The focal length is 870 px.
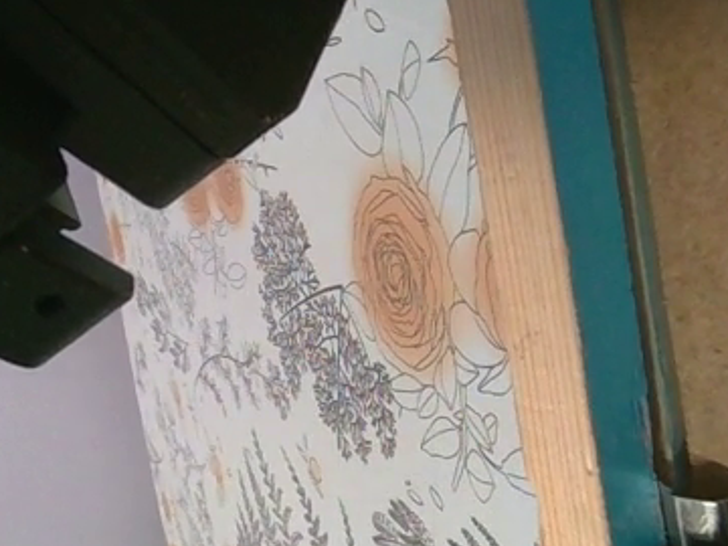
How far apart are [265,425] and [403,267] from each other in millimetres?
124

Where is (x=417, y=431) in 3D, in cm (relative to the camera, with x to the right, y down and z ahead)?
(1.1, 3.3, 18.0)

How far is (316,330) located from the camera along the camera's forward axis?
0.727 ft

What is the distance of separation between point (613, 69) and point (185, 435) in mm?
338

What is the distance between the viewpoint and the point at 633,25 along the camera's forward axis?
98 mm

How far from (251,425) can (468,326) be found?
0.517ft

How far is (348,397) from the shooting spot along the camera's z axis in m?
0.212

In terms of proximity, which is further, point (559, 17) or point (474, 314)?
point (474, 314)

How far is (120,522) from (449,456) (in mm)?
470

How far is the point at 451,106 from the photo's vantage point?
0.479 ft

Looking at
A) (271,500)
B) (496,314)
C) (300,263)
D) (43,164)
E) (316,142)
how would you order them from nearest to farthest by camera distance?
1. (43,164)
2. (496,314)
3. (316,142)
4. (300,263)
5. (271,500)

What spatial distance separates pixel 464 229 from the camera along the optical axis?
15.0cm

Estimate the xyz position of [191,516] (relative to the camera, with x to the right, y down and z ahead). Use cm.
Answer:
(-8.9, 12.5, 43.3)

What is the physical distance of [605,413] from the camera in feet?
0.328

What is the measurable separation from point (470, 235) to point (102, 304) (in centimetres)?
8.1

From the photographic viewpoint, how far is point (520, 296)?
0.108m

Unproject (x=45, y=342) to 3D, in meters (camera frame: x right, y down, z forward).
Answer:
(-0.031, 0.007, 0.080)

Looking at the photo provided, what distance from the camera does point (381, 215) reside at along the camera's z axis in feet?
0.579

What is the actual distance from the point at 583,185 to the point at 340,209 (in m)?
0.097

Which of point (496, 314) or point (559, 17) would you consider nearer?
point (559, 17)

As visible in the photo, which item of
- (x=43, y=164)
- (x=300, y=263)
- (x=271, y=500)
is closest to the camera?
(x=43, y=164)

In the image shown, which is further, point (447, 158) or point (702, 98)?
point (447, 158)

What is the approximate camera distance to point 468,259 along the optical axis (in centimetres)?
15.1
